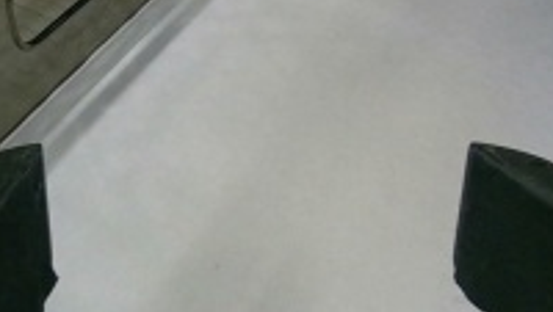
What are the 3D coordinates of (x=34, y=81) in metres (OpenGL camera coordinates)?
(-0.092, 0.028, -0.218)

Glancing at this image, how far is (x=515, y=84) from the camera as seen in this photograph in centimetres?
27.7

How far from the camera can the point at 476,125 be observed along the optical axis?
258mm

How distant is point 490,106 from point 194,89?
0.125m

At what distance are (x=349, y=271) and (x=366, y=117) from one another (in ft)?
0.239

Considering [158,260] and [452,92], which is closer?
[158,260]

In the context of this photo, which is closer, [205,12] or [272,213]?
[272,213]

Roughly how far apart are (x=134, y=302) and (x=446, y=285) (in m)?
0.103

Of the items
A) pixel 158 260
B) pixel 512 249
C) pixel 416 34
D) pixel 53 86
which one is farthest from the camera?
pixel 416 34

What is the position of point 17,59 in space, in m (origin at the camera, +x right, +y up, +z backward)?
(-0.092, 0.034, -0.203)

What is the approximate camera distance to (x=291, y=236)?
21.1 cm

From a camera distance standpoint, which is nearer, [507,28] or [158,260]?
[158,260]

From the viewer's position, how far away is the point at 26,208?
8.4 centimetres

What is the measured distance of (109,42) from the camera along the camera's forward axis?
0.259 metres

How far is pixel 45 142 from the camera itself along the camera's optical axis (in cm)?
22.1

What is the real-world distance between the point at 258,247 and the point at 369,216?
0.140 ft

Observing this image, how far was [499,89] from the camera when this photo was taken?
0.897 feet

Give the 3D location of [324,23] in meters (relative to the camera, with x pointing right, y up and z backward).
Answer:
(0.022, 0.063, -0.288)

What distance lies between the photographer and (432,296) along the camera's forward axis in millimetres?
204

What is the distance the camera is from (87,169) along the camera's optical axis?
21.6 centimetres

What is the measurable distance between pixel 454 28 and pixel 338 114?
8.7cm

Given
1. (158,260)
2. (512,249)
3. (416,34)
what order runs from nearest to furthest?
(512,249)
(158,260)
(416,34)

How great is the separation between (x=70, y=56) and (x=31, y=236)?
164mm
